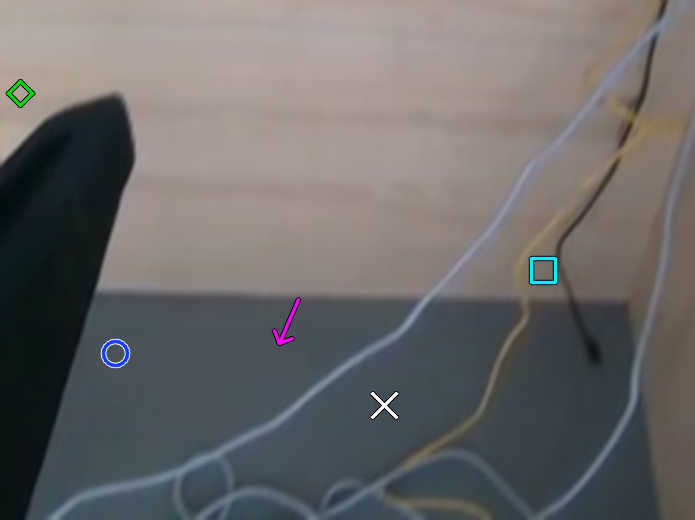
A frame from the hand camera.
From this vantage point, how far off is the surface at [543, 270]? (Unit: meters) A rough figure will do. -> 1.3 m
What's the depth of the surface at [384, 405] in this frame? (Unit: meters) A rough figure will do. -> 1.2 m
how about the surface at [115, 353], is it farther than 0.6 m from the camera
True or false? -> true
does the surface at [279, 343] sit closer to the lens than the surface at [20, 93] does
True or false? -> false
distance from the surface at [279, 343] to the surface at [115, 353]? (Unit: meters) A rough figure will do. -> 0.2 m
